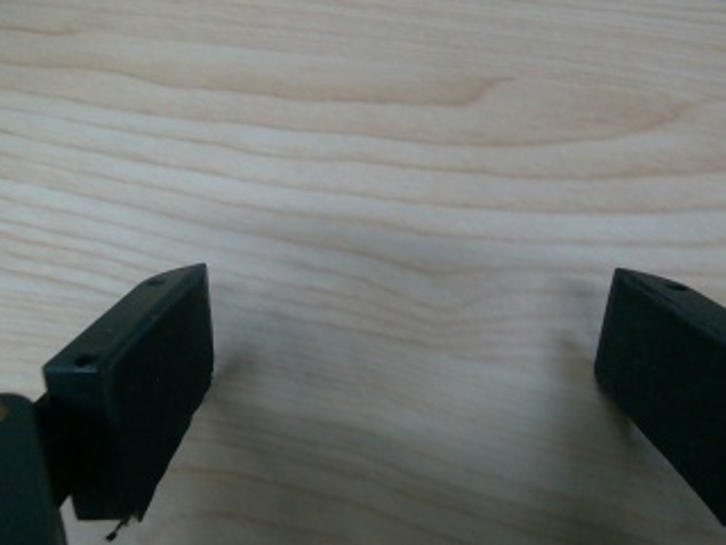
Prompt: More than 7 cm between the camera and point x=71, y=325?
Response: Yes.

